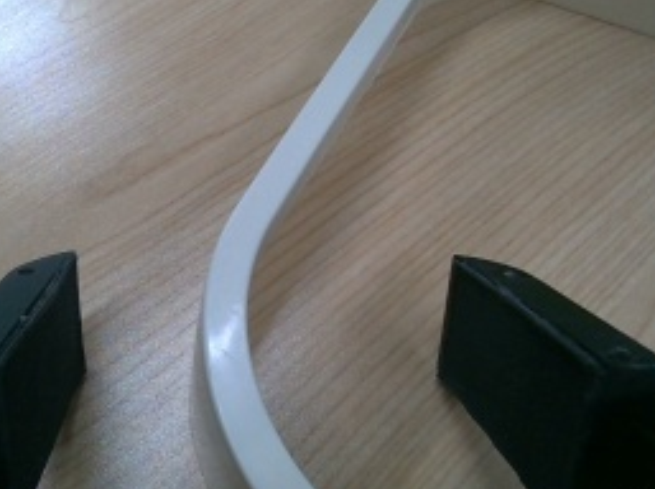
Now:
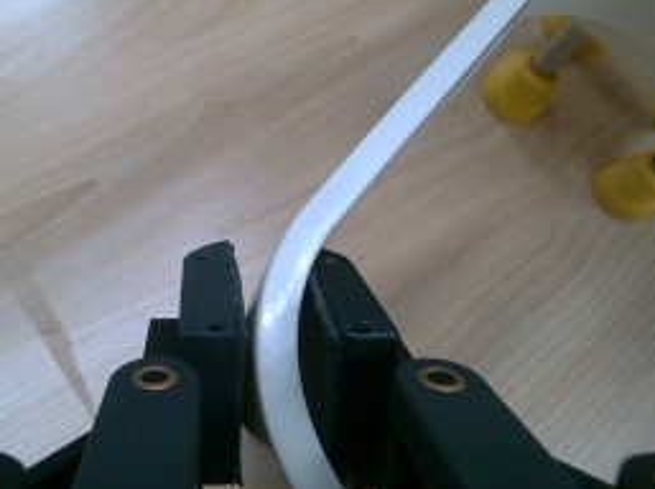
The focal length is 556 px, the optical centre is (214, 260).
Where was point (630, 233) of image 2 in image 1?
out of view
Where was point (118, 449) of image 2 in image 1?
on the gripper
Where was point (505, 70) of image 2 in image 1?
out of view
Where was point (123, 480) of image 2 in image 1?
on the gripper
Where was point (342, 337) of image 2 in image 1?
on the gripper
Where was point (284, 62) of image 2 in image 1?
out of view
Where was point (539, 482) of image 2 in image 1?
on the gripper
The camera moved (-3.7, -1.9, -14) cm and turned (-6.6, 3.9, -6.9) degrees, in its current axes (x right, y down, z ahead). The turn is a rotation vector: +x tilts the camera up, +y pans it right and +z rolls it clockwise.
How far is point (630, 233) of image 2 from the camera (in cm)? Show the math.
Same point in image 1: out of view, so can't triangulate
Depth ≈ 29.1 cm
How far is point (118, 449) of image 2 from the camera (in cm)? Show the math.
Same point in image 1: it moves with the camera, so can't triangulate
Depth ≈ 6.0 cm
